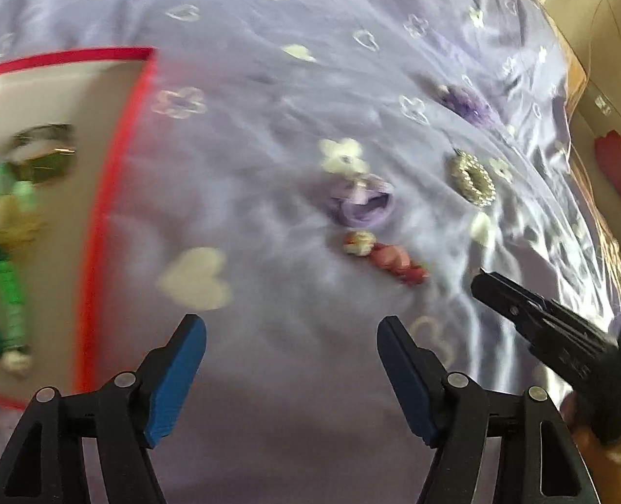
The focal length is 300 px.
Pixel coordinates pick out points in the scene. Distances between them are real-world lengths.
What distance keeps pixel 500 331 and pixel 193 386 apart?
221mm

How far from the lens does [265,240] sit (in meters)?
0.18

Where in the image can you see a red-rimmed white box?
(110, 176)

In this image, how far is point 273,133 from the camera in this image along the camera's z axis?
0.722ft

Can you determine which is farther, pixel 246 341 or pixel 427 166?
pixel 427 166

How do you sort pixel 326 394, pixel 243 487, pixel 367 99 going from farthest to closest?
1. pixel 367 99
2. pixel 326 394
3. pixel 243 487

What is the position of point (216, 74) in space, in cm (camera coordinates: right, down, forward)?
(-8.4, -16.1, 22.9)

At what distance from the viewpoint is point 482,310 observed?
21.0 cm

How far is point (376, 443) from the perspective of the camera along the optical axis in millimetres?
132

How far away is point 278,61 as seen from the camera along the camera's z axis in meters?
0.26

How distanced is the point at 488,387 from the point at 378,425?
0.305 feet

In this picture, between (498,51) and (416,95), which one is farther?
(498,51)

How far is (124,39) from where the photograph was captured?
0.21 m

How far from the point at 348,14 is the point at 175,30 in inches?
10.22

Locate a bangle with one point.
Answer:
(45,151)

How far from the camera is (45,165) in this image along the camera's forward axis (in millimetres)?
132

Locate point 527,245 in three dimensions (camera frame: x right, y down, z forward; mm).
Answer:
(238, -5, 266)

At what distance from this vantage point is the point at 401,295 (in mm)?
189

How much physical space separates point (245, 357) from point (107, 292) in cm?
8.2
